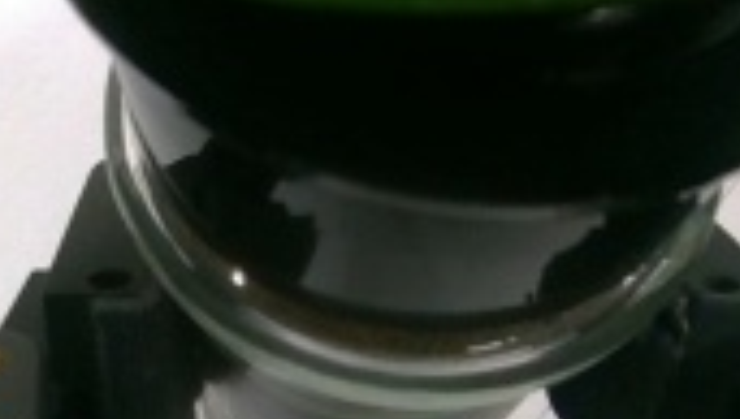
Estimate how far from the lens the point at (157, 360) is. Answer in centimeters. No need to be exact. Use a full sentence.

In this image, the depth of the point at (157, 360) is roughly 8 centimeters.

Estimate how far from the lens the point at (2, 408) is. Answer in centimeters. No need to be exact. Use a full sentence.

In this image, the depth of the point at (2, 408) is roughly 7 centimeters.

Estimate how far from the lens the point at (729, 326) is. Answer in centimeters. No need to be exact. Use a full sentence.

In this image, the depth of the point at (729, 326) is roughly 8 centimeters.

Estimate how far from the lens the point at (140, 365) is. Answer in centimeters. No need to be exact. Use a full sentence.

In this image, the depth of the point at (140, 365) is roughly 8 centimeters.

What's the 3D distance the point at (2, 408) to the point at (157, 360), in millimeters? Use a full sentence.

The distance from the point at (2, 408) to the point at (157, 360) is 15 millimeters.

